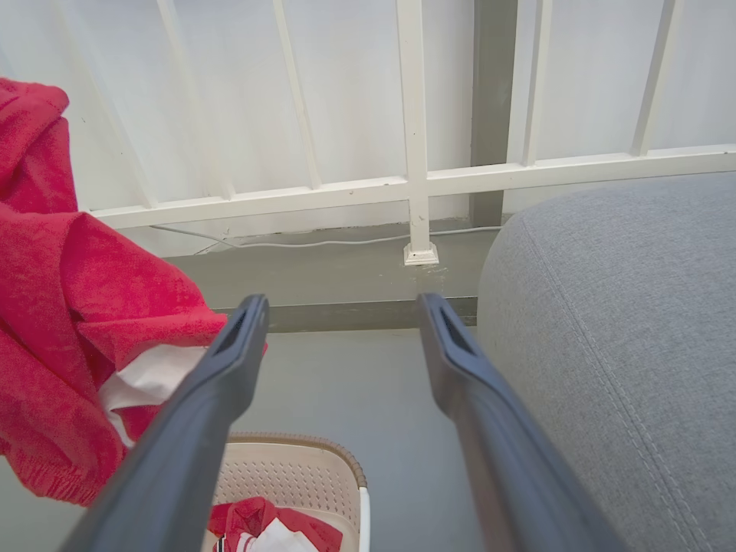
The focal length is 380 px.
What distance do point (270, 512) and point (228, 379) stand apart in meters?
0.437

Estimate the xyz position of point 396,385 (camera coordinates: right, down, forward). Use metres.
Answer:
(0.049, 0.187, 0.652)

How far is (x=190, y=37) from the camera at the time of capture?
79.7 cm

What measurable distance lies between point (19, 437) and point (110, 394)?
0.139 feet

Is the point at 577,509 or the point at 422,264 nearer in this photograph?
the point at 577,509

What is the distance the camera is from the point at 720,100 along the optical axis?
82.2cm

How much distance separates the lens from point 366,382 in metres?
0.663

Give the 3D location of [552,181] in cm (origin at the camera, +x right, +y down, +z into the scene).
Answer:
(33.4, -17.2, 71.4)

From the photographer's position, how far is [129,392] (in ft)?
0.586

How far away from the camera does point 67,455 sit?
170 mm

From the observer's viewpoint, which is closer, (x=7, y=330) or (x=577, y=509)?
(x=577, y=509)

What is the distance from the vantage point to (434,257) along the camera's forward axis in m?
0.809

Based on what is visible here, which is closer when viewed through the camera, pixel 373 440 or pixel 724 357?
pixel 724 357

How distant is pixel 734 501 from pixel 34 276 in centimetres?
33.7

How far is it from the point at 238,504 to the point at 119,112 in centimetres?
74.9

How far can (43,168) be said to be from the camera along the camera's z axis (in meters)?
0.177

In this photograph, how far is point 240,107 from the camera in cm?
89.3

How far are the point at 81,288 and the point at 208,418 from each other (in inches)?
5.49

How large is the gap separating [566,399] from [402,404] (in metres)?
0.373

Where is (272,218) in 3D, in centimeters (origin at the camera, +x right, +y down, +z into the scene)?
(-26.9, -16.4, 104.3)

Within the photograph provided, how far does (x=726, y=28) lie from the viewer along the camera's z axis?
2.455 ft

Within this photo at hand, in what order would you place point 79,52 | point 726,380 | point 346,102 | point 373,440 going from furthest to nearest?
point 346,102, point 79,52, point 373,440, point 726,380

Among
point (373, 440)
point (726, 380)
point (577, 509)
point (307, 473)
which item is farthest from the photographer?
point (373, 440)
